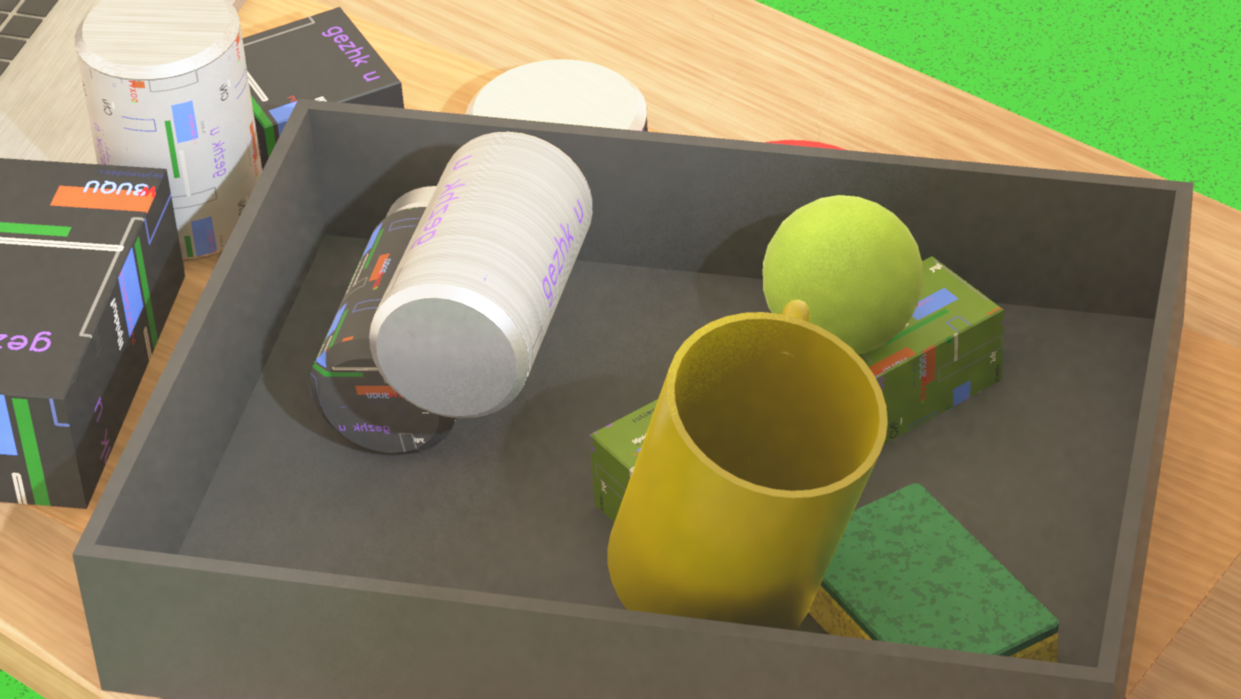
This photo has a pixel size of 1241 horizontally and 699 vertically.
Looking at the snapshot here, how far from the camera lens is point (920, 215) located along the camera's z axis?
1.484m

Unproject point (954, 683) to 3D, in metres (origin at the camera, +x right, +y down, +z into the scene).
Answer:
(0.122, 0.122, 1.245)

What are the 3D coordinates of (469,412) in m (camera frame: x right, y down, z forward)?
(-0.061, 0.025, 1.370)

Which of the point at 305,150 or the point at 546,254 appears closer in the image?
the point at 546,254

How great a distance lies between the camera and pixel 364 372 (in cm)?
141.5

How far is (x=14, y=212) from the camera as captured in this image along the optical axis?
4.903 feet

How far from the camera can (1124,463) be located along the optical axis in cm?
142.2

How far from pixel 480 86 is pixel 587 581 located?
1.168 ft

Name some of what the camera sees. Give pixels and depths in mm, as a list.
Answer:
- can (175, 106): 1504 mm

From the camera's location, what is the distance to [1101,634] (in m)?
1.346

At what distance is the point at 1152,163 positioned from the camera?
9.367 ft

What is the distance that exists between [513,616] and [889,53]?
5.840 feet

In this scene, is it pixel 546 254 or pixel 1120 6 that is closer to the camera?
pixel 546 254

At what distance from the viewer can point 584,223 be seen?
143.0cm

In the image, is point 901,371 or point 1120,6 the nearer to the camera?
point 901,371

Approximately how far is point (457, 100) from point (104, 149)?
19.5 cm

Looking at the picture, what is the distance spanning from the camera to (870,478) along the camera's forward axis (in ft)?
4.668

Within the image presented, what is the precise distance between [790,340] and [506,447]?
0.211m
